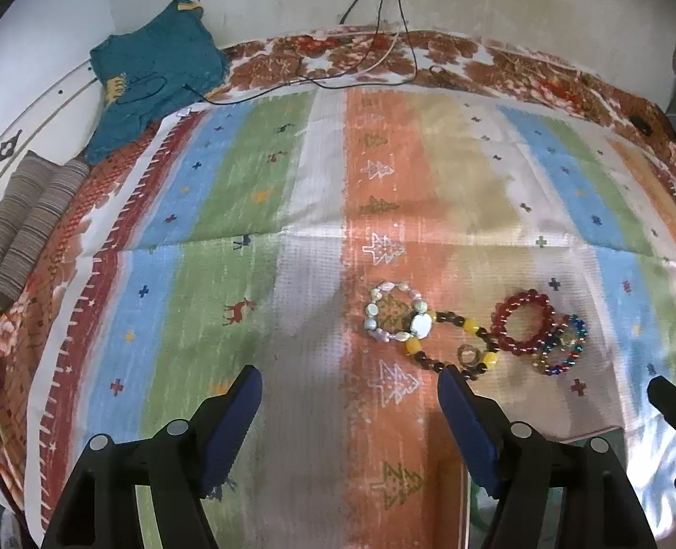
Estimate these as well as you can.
Could you estimate how far the spot at pixel x=476, y=363 is from the camera?
Answer: 231 millimetres
Could you estimate how far the spot at pixel x=344, y=115 is from the camera?
Answer: 453 millimetres
Could you estimate how far the spot at pixel x=540, y=220 is from the camera?
Answer: 313 millimetres
Could you estimate how far the spot at pixel x=393, y=438 is from the camera?
Answer: 199 millimetres
Could you estimate how far the spot at pixel x=438, y=236 is from the camera?
Answer: 307 millimetres
Could you estimate how far the spot at pixel x=235, y=63 is from the camera?
Answer: 639 millimetres
The spot at pixel x=413, y=448: less than 92 millimetres from camera? Yes or no?
Answer: no
Checking: how far is the spot at pixel x=476, y=363 from the spot at pixel x=413, y=448?
Answer: 93 millimetres
